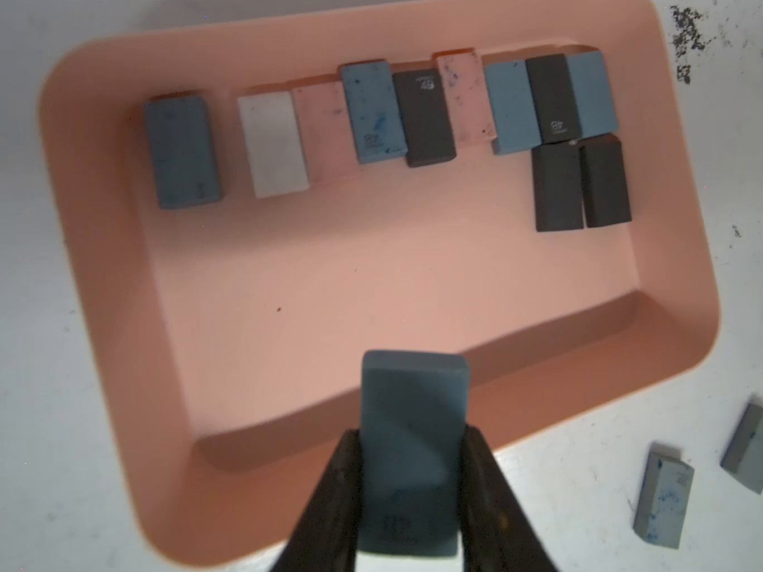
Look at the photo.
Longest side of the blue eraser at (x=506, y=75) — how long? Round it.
about 5 centimeters
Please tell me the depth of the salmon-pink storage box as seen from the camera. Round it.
about 18 centimeters
